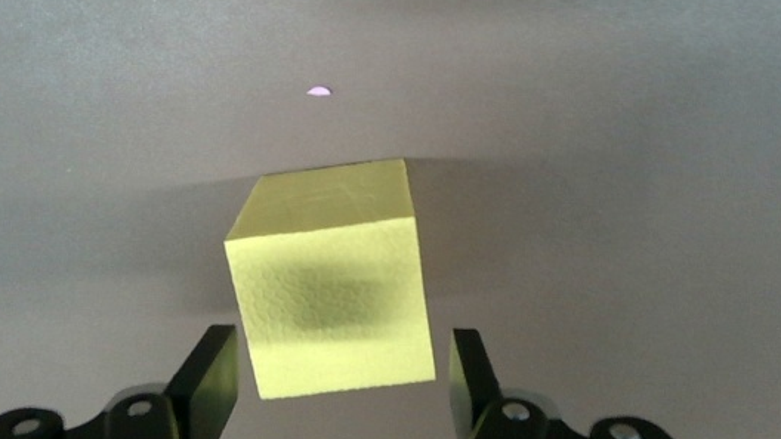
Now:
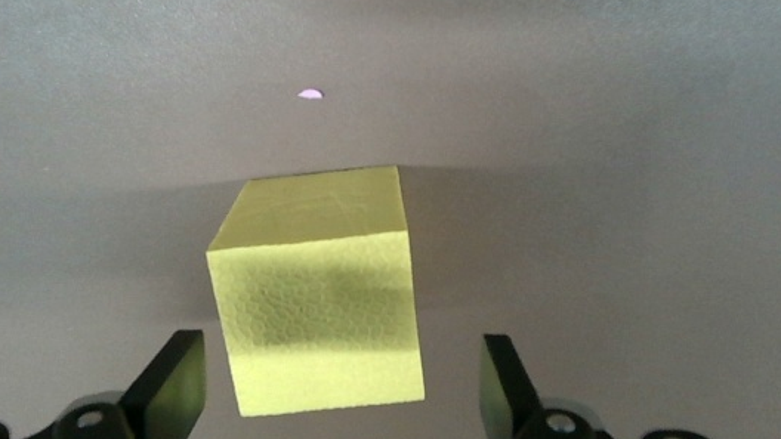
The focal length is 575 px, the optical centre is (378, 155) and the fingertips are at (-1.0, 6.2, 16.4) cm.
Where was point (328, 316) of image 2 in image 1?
[341, 300]
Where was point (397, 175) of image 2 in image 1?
[404, 167]
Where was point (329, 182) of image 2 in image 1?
[339, 175]
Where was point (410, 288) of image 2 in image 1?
[419, 274]
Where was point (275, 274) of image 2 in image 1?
[290, 261]
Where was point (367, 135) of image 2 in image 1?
[374, 129]
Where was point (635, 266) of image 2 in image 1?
[637, 251]
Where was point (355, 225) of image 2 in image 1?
[365, 214]
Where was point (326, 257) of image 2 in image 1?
[338, 244]
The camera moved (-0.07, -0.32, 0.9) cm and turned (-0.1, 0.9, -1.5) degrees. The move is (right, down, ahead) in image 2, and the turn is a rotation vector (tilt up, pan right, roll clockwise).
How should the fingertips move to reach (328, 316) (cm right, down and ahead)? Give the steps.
Match in image 1: (341, 300)
Lens distortion: small
With the camera's turn undone = (341, 300) rotated by (0.1, -0.9, 1.5) degrees = (328, 298)
Parallax in y = 298 − 316 = -18 px
Pixels from centre = 298 − 155 = 143 px
Depth = (focal length × move down − pixels from centre × move ahead) / parallax = (575 × (-0.32) − 143 × 0.9) / (-18) = (-184 − 128.7) / (-18) = -312.7 / (-18) = 17.4 cm
Right of the camera = (x − centre x) × depth / focal length = (328 − 378) × 17.4 / 575 = -1.5 cm
Down from the camera = (y − centre y) × depth / focal length = (316 − 155) × 17.4 / 575 = 4.9 cm
From the fingertips = (right, down, depth) − fingertips = (-1.5, 4.9, 17.4) − (-1.0, 6.2, 16.4) = (-0.5, -1.3, 1.0) cm
Is that point where the fingertips would close? maybe
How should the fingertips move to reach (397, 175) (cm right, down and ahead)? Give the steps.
Match in image 1: (404, 167)
Lens distortion: small
With the camera's turn undone = (404, 167) rotated by (0.1, -0.9, 1.5) degrees = (395, 167)
Parallax in y = 167 − 175 = -8 px, too small to triangulate
Depth by eye ≈ 21.8 cm
Right of the camera = (x − centre x) × depth / focal length = (397 − 378) × 21.8 / 575 = 0.7 cm
Down from the camera = (y − centre y) × depth / focal length = (175 − 155) × 21.8 / 575 = 0.8 cm
From the fingertips = (right, down, depth) − fingertips = (0.7, 0.8, 21.8) − (-1.0, 6.2, 16.4) = (1.7, -5.4, 5.4) cm
Is that point where the fingertips would close? no
